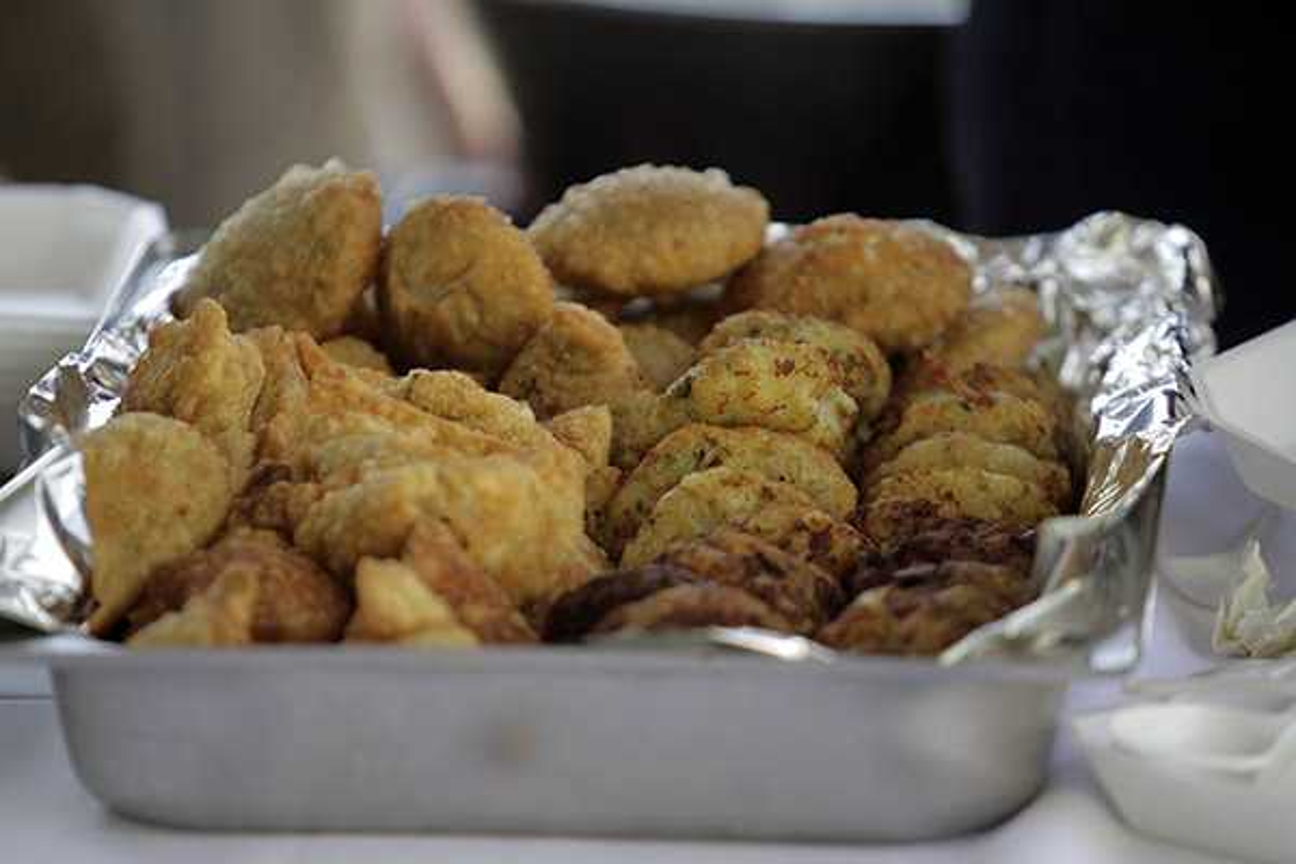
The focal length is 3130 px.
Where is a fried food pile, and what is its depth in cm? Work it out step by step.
Location: (573, 430)
Opposite edges: (81, 448), (1065, 422)
Apparent size = sqrt((1065 - 81)^2 + (448 - 422)^2) = 984 px
True size: about 30.0 cm
Depth = focal length * true size / apparent size = 3130 * 30.0 / 984 = 95.4 cm
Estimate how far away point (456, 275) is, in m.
1.04
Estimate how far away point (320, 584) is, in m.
0.84
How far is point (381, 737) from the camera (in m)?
0.81
